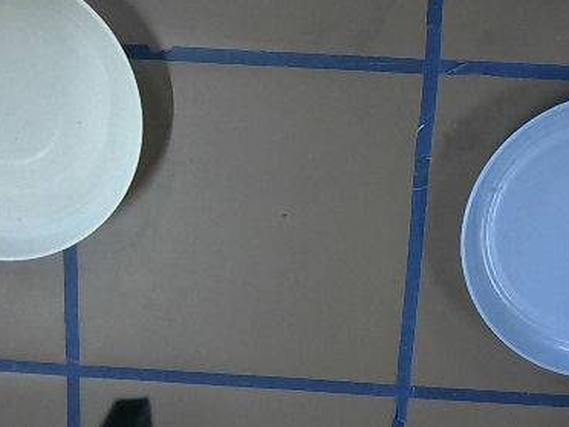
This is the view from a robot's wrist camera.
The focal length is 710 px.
**Question:** How far does the camera sit from the surface at (201, 141)?
A) 22.8 centimeters
B) 49.6 centimeters
C) 10.5 centimeters
D) 4.8 centimeters
**Answer:** B

**Question:** If you stretched a string from the surface at (94, 395) straight to the surface at (95, 251), how long would it be?
A) 5.3 centimeters
B) 11.5 centimeters
**Answer:** B

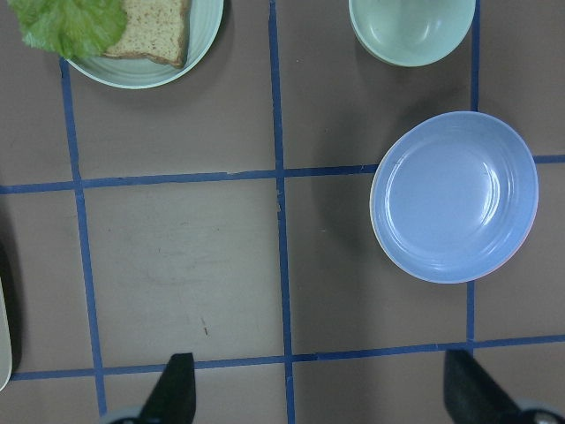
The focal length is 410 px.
**Question:** How far does the camera sit from the surface at (80, 27)?
A) 43.9 centimeters
B) 22.6 centimeters
C) 11.6 centimeters
**Answer:** A

**Question:** If you stretched a string from the surface at (387, 256) straight to the surface at (32, 189), how long would it be?
A) 75.8 centimeters
B) 44.3 centimeters
**Answer:** B

